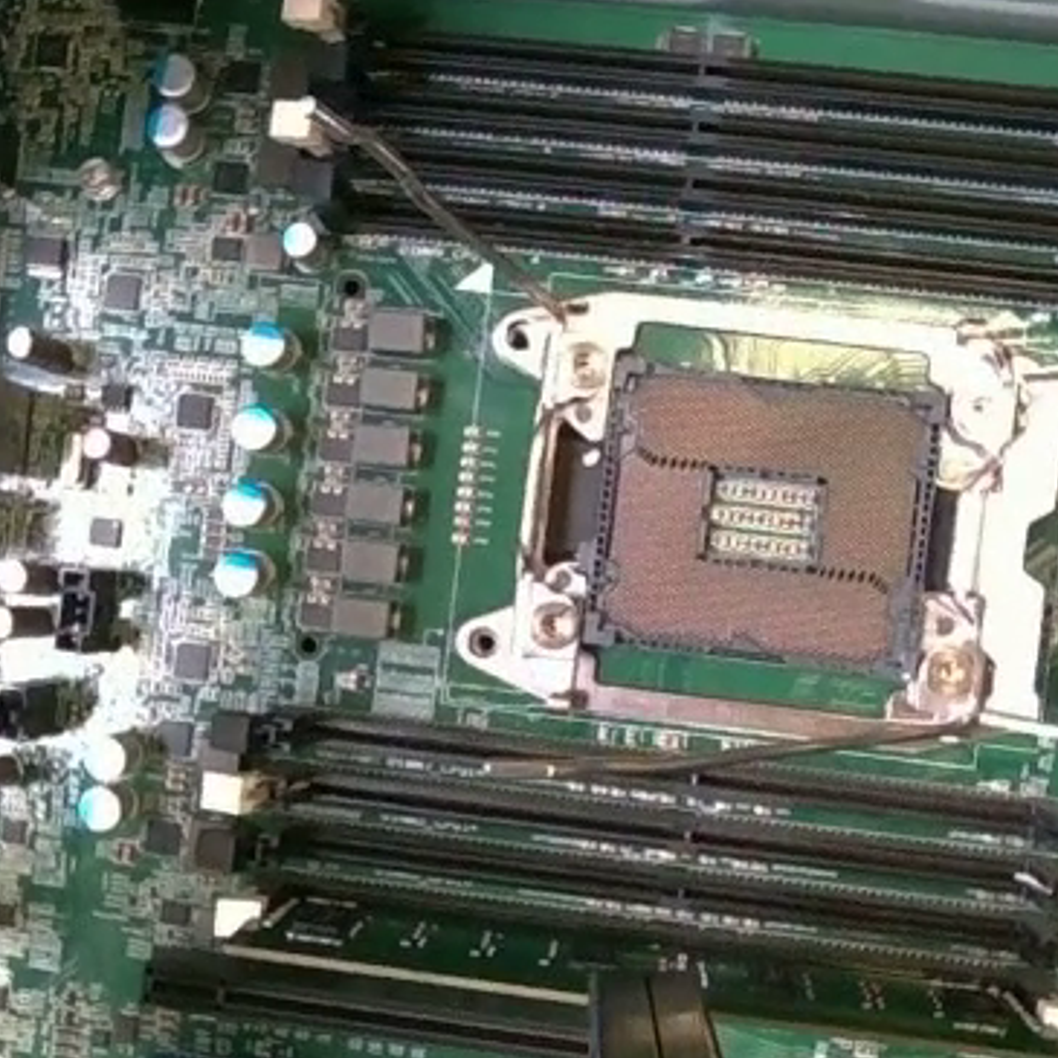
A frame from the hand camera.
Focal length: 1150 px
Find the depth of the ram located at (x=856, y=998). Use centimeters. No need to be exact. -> 19 centimeters
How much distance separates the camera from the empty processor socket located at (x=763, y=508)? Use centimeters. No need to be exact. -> 21 centimeters
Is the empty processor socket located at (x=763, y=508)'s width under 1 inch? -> no
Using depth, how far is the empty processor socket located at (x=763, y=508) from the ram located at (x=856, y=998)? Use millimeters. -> 86 millimeters
